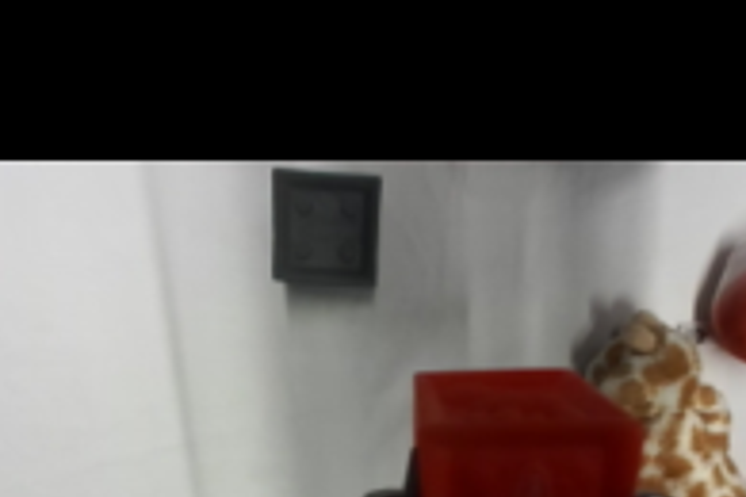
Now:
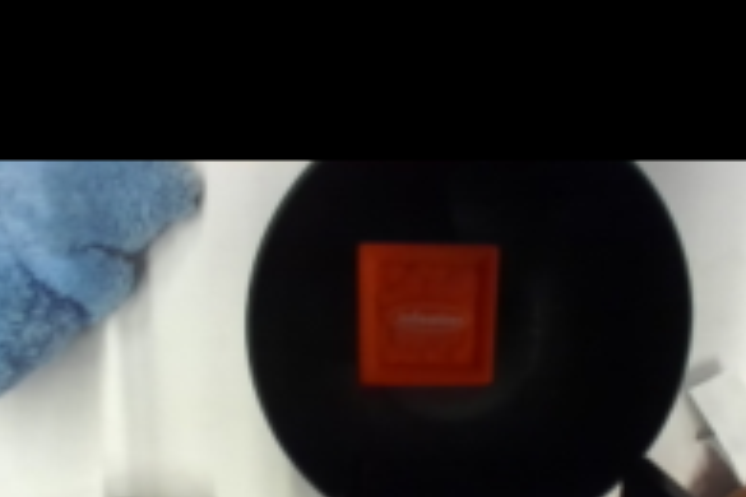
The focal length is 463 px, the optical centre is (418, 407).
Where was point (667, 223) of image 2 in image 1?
out of view
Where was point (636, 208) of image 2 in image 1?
out of view
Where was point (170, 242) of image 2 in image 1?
out of view
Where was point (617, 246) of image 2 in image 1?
out of view
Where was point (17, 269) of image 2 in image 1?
out of view
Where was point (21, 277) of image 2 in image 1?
out of view
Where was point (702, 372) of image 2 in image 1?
out of view
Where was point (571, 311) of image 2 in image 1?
out of view
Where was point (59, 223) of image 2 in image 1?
out of view
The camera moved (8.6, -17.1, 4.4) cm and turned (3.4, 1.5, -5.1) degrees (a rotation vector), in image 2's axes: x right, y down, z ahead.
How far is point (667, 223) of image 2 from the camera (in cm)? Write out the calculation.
Match in image 1: out of view, so can't triangulate
Estimated depth ≈ 18.7 cm
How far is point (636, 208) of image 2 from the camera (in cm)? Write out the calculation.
Match in image 1: out of view, so can't triangulate
Estimated depth ≈ 19.1 cm
